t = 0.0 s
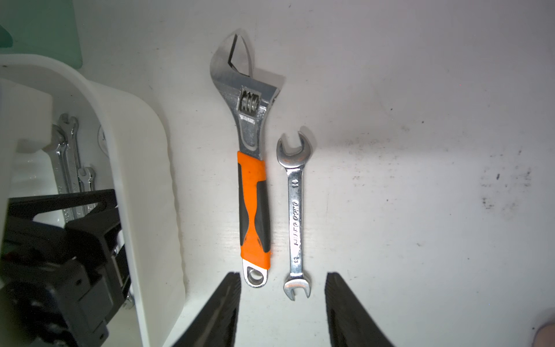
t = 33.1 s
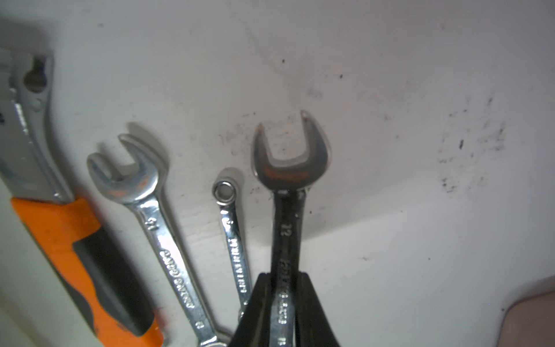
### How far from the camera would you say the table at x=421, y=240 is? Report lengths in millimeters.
116 millimeters

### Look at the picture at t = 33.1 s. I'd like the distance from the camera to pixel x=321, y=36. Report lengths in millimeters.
78 millimeters

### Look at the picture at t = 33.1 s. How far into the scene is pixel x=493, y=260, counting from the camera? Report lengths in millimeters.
127 millimeters

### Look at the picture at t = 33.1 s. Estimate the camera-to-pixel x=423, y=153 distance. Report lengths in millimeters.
98 millimeters

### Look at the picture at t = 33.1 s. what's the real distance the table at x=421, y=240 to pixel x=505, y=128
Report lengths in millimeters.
68 millimeters

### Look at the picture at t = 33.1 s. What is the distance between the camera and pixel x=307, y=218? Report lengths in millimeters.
105 millimeters

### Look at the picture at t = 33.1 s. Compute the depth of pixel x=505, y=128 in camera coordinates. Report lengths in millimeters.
97 millimeters

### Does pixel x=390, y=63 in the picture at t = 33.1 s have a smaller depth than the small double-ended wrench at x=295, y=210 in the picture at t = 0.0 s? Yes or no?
yes

